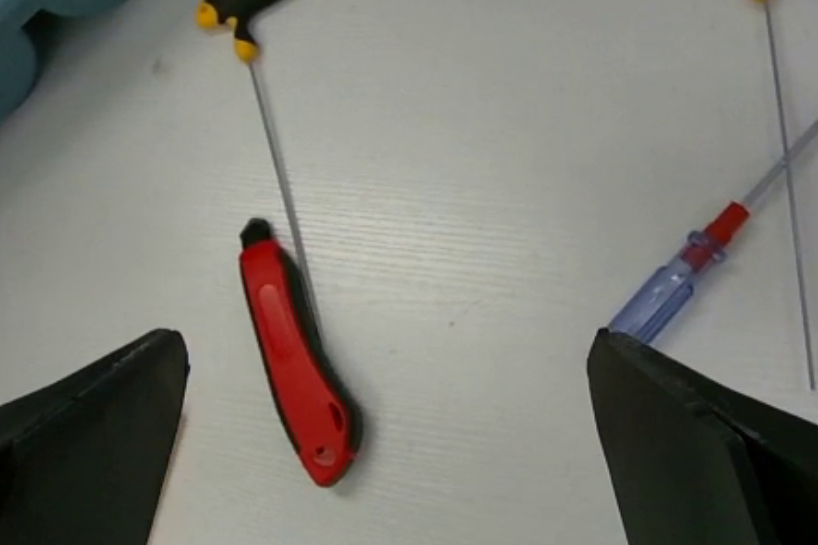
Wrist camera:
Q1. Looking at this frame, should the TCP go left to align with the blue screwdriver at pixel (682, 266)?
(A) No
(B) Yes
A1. (A)

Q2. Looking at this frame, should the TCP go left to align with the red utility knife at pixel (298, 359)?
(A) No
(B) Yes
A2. (B)

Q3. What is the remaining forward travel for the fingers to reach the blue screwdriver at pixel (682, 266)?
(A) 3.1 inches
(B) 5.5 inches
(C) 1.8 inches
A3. (B)

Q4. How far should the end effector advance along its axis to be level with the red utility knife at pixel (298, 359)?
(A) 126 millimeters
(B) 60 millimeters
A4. (A)

